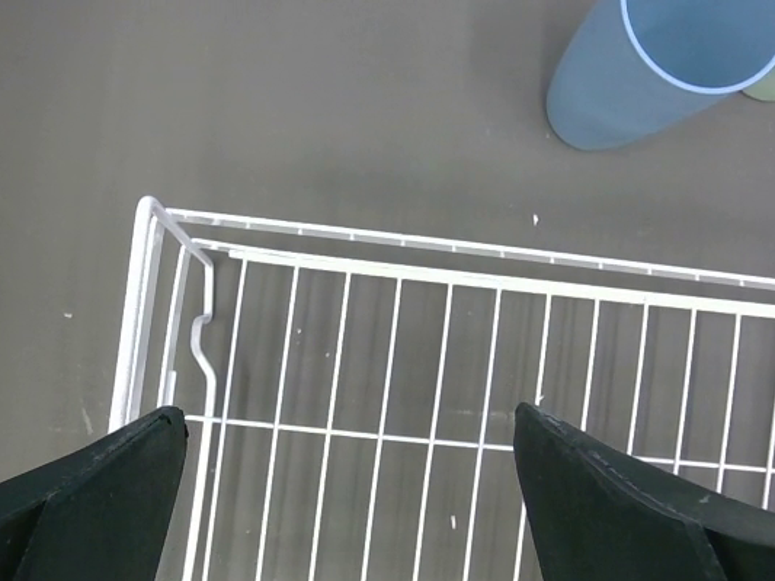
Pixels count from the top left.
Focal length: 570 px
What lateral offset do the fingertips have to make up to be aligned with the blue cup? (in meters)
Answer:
Right 0.126 m
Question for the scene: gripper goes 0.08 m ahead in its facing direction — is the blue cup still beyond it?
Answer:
Yes
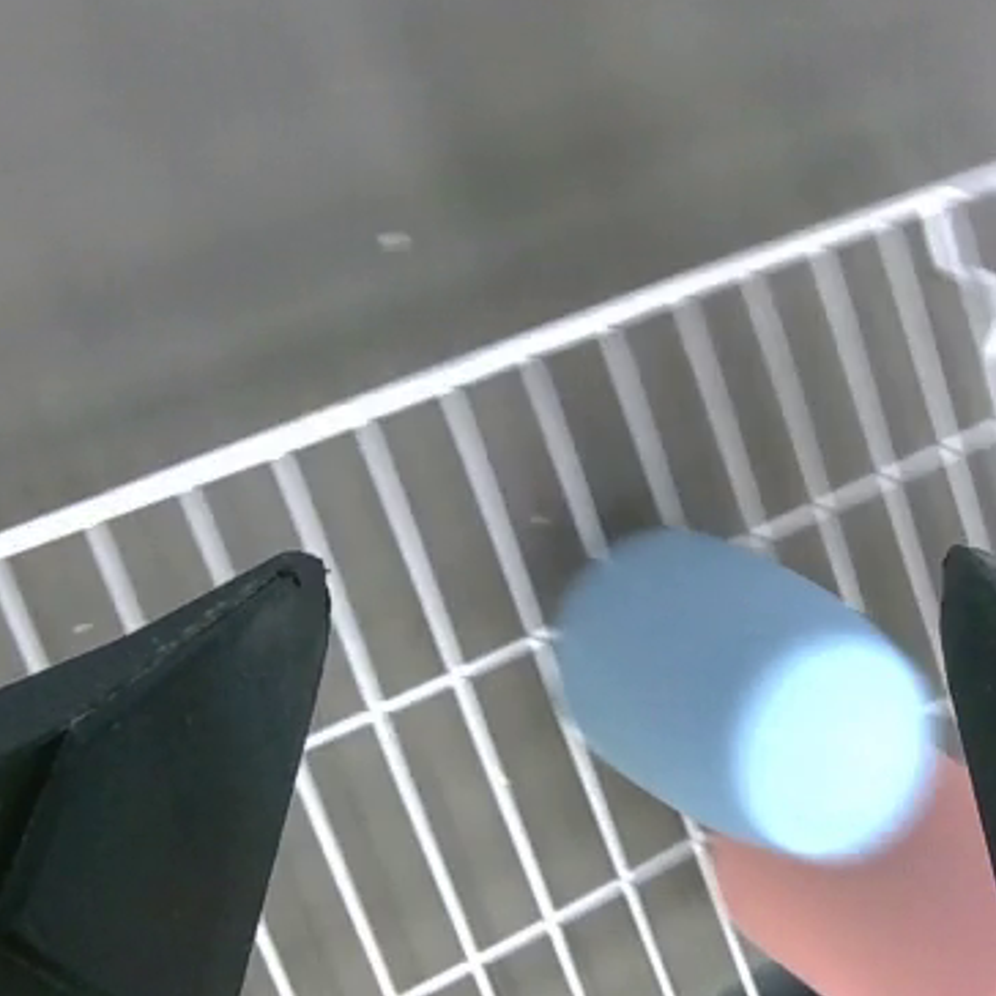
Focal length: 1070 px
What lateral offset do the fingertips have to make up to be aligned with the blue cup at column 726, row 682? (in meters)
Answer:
Right 0.023 m
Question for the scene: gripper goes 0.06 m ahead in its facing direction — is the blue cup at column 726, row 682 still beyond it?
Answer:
No
